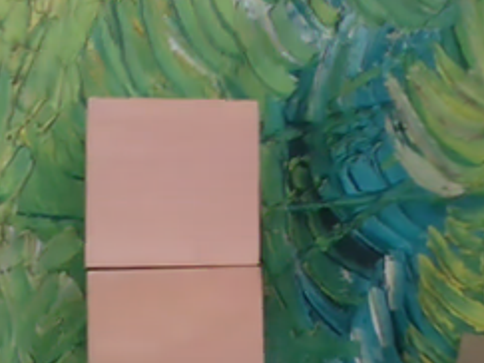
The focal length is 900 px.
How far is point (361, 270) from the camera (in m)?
0.377
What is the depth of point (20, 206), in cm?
35.8
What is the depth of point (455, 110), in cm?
39.3
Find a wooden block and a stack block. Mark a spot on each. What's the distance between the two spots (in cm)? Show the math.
Wooden block: pixel (174, 318), depth ≈ 31.3 cm
Stack block: pixel (206, 140), depth ≈ 32.0 cm
Difference in the image plane ≈ 6.3 cm
Depth difference = 32.0 - 31.3 = 0.7 cm
Total distance = sqrt(difference in the image plane^2 + depth difference^2) = sqrt(6.3^2 + 0.7^2) = 6.3 cm
